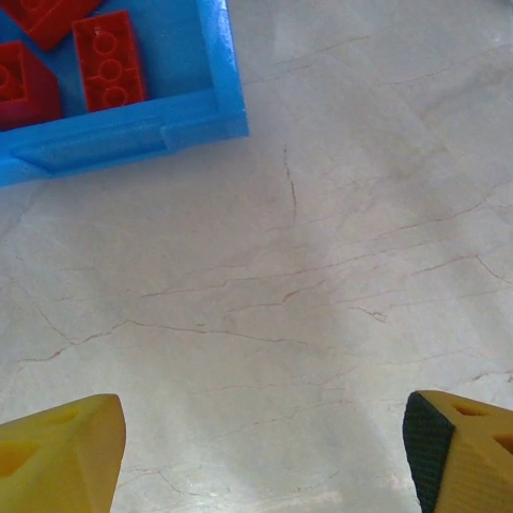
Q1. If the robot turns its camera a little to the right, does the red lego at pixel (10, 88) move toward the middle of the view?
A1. no

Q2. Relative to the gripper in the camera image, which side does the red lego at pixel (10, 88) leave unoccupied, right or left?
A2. right

